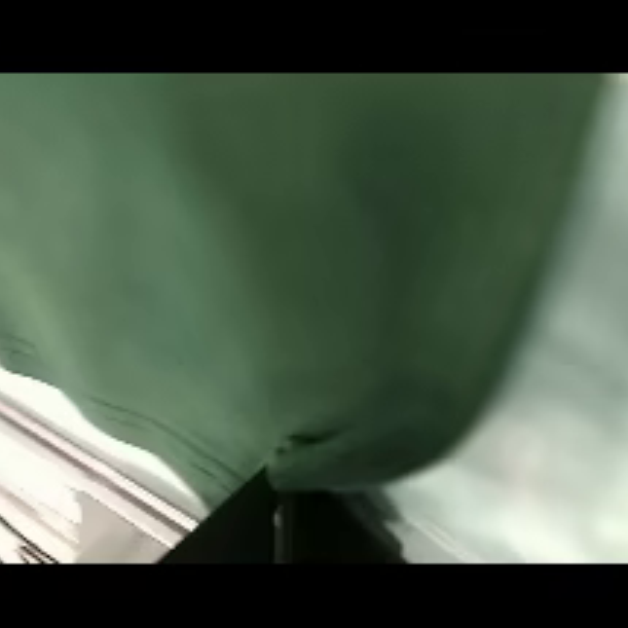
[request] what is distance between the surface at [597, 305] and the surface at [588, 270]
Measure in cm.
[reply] Around 0.7 centimeters, point to point.
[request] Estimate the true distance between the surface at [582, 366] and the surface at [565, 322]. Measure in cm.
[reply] About 1.0 centimeters.
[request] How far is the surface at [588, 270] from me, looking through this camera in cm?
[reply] Estimated at 11.1 centimeters.
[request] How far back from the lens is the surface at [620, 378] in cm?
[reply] 12.1 centimeters from the camera.
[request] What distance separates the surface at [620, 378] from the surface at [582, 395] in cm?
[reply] My estimate is 0.8 centimeters.
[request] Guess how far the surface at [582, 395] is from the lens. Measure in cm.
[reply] Somewhere near 12.7 centimeters.
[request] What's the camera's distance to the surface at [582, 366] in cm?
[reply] Close to 12.3 centimeters.
